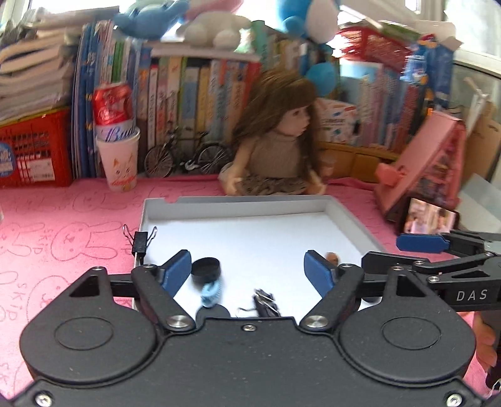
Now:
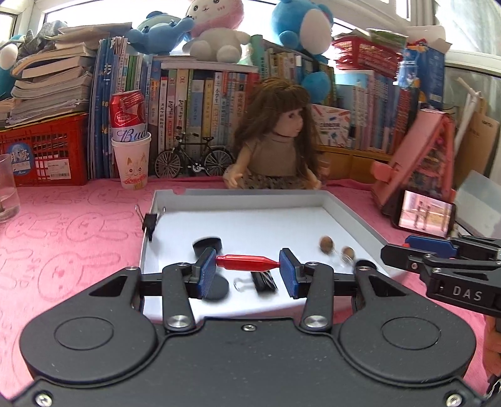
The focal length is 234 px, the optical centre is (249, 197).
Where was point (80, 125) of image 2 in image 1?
[63, 121]
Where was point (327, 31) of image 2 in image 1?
[334, 19]
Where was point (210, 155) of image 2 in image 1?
[205, 152]
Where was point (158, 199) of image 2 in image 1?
[148, 209]
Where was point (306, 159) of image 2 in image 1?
[310, 159]
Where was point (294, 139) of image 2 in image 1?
[298, 138]
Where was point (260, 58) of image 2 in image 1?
[261, 45]
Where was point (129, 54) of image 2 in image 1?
[115, 40]
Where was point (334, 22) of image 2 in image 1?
[341, 9]
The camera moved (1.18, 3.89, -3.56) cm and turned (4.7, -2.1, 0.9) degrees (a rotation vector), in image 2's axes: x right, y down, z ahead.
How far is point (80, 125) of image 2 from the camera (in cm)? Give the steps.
Match in image 1: (63, 121)
Lens distortion: too large to triangulate
Estimated depth ~ 36.1 cm
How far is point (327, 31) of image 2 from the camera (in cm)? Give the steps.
Match in image 1: (334, 19)
Lens distortion: too large to triangulate
Estimated depth ~ 49.3 cm
